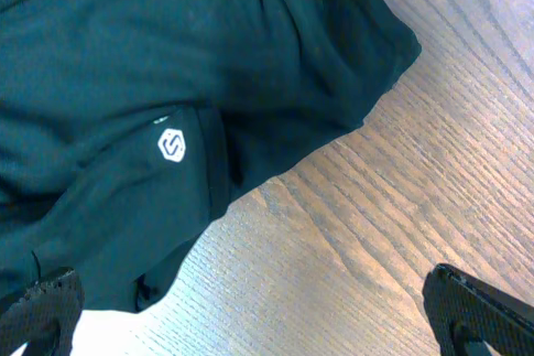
How wide do my fingers need to spread to hold the small white logo at pixel <172, 142>, in millimetres? Just the number. 16
Please give distance of the small white logo at pixel <172, 142> from the dark garment at pixel <84, 63>. Measure in millimetres. Just the number. 86
